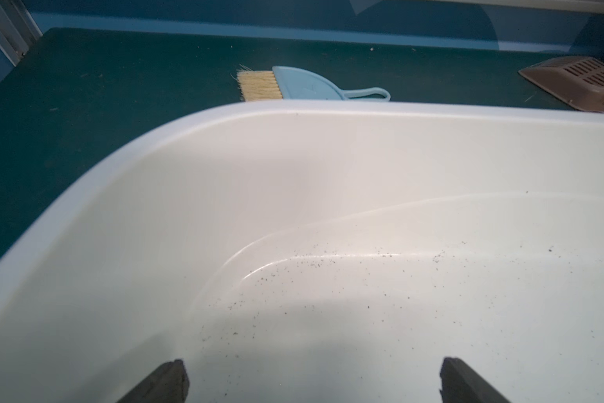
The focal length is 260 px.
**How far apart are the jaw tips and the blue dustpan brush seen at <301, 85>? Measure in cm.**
23.6 centimetres.

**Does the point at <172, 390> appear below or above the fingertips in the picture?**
Below.

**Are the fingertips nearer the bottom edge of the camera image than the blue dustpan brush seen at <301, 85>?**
Yes.

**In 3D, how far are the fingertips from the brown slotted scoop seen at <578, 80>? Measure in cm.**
40.0 centimetres.

